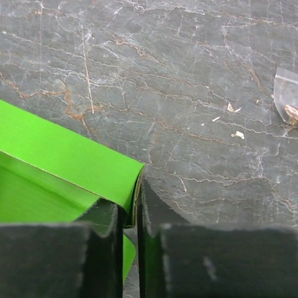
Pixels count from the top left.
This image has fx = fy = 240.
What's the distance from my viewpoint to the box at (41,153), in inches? 3.9 in
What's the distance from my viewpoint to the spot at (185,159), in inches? 7.6 in
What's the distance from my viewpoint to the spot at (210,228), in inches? 1.4 in
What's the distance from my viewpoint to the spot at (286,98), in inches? 8.7 in
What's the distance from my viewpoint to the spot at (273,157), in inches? 8.0 in
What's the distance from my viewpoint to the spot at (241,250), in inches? 1.3 in
